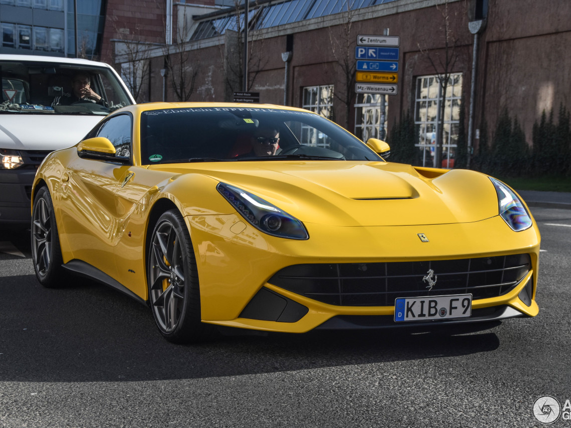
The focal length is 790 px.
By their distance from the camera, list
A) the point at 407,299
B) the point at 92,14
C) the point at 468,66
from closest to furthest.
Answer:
the point at 407,299, the point at 468,66, the point at 92,14

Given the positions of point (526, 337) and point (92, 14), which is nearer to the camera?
point (526, 337)

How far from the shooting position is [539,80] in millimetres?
24336

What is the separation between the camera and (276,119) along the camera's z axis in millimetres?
5484

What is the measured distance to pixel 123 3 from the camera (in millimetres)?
61176

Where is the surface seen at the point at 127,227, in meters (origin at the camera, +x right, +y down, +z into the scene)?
(-0.94, 0.08, 4.72)

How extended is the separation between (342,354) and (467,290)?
70 cm

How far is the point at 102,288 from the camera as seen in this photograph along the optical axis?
6081 millimetres

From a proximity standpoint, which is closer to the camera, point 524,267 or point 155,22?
point 524,267

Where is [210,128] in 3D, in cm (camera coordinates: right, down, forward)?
(-49, -57, 522)

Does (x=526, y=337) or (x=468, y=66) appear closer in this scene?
(x=526, y=337)

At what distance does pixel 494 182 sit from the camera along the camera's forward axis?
4618 millimetres

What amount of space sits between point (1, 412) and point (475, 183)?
2791 mm

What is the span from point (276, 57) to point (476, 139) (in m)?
13.6

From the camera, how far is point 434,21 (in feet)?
92.6

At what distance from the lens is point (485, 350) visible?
4.11 metres

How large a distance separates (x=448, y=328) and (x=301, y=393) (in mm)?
1432

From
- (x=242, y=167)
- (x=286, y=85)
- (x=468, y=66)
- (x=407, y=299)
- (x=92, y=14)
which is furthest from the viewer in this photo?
(x=92, y=14)

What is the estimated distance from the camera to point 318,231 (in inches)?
149

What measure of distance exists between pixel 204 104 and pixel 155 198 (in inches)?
57.7

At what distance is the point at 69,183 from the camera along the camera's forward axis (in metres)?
5.80

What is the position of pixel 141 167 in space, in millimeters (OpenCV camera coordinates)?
(-878, -282, 4839)

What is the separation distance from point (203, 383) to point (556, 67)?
2249 centimetres
